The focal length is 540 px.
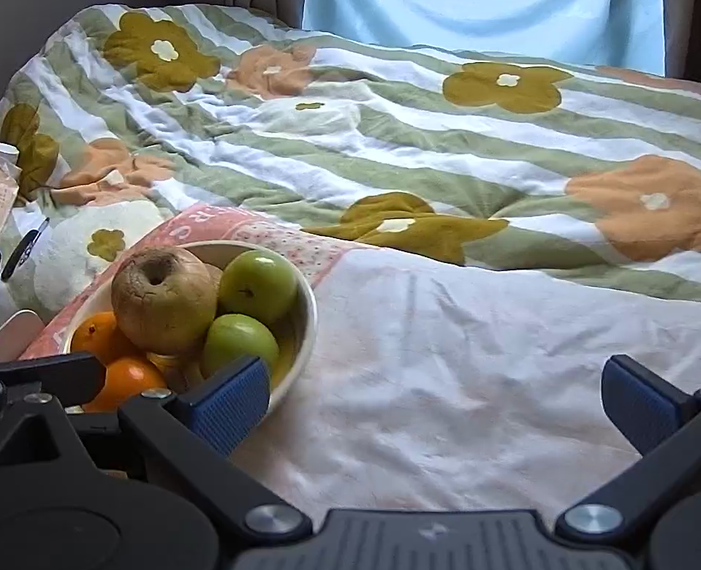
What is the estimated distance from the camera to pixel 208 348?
0.333 m

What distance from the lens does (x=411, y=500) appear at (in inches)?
11.46

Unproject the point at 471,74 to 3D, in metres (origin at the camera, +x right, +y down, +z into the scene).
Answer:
(0.255, -0.456, 1.101)

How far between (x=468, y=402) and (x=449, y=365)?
3.3 cm

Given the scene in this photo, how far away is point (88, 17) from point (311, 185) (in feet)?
2.747

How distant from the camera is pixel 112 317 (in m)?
0.357

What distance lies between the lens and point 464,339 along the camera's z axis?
374 mm

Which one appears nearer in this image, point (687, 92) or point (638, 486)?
point (638, 486)

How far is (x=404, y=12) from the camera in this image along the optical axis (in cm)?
150.4

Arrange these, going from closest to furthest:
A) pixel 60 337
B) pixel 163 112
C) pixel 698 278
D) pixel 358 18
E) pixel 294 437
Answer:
1. pixel 294 437
2. pixel 60 337
3. pixel 698 278
4. pixel 163 112
5. pixel 358 18

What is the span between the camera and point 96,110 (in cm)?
109.4

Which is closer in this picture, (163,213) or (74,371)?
(74,371)

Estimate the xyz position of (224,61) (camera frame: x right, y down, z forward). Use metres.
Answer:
(-0.347, -0.574, 1.323)

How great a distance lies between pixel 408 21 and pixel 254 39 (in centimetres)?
47.5

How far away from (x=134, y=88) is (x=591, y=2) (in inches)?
48.45

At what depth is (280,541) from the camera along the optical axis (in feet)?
0.197

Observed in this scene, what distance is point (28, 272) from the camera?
796 millimetres

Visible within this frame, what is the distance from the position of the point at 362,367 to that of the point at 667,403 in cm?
28.2

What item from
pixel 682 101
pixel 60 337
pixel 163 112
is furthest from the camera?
pixel 163 112

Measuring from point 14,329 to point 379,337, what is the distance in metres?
0.303

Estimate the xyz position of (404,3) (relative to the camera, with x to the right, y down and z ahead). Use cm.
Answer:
(14.4, -84.8, 148.5)

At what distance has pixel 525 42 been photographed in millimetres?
1404

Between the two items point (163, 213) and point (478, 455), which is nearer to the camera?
point (478, 455)
